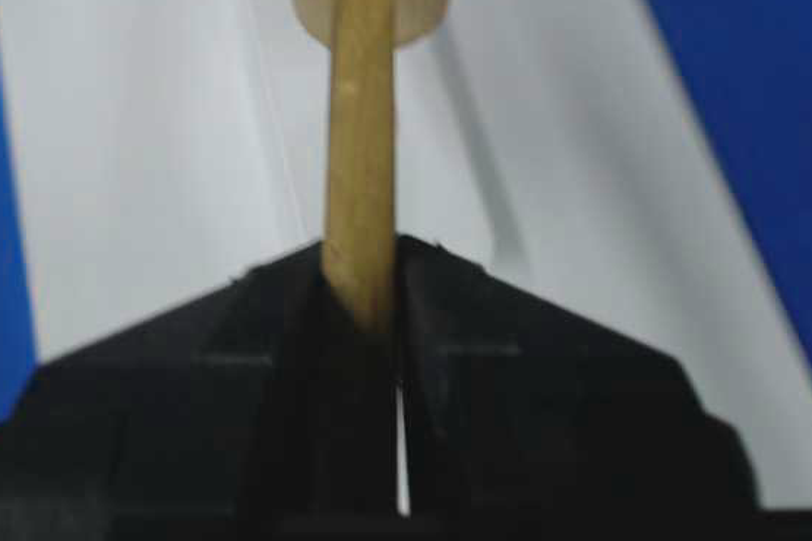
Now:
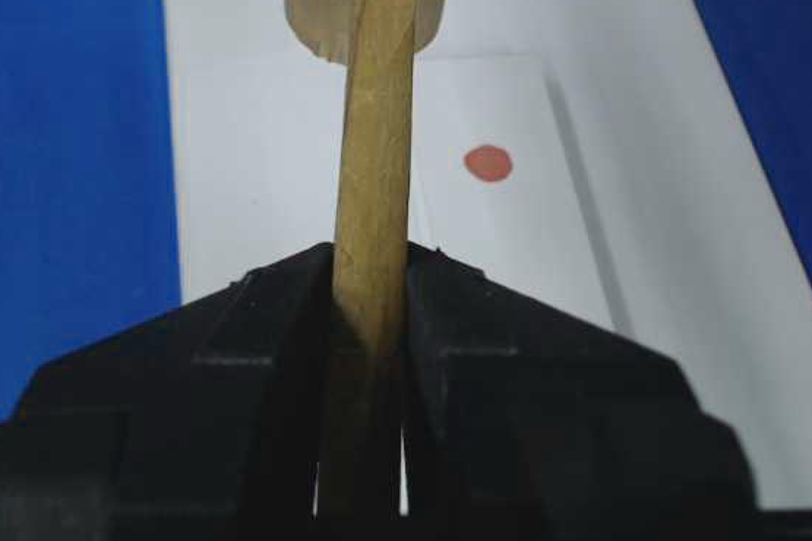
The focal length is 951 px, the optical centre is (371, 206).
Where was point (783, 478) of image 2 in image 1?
[574, 90]
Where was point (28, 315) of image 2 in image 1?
out of view
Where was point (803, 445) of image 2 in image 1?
[594, 61]
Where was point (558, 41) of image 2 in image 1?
out of view
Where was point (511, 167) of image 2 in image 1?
out of view
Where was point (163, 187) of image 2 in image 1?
out of view
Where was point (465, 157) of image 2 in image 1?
out of view
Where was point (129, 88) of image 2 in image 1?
out of view
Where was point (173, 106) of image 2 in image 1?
out of view
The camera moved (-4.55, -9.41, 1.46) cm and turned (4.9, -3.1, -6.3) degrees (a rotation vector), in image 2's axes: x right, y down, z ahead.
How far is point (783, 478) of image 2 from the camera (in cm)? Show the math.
Same point in image 1: (574, 90)
Lens distortion: small
Without the rotation = (574, 90) rotated by (-4.9, 3.1, 6.3) degrees = (634, 197)
Shift in y = 197 - 478 = -281 px
Pixels from centre = 197 - 206 = -9 px
Depth = (focal length × move down - pixels from centre × move ahead) / shift = (951 × (-9.41) - (-9) × 1.46) / (-281) = (-8948.91 - (-13.14)) / (-281) = -8935.77 / (-281) = 31.8 cm
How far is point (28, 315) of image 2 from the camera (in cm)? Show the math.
Same point in image 1: out of view, so can't triangulate
Depth by eye ≈ 32.9 cm
